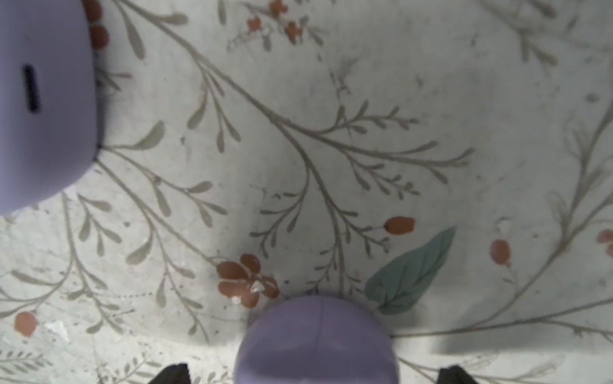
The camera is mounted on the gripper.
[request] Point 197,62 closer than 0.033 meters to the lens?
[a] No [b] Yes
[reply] a
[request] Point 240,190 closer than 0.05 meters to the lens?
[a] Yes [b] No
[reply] b
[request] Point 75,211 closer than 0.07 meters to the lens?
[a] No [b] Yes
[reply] a
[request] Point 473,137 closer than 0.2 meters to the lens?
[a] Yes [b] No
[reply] a
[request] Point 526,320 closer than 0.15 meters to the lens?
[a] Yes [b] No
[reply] a
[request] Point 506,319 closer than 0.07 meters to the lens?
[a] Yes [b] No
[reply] b
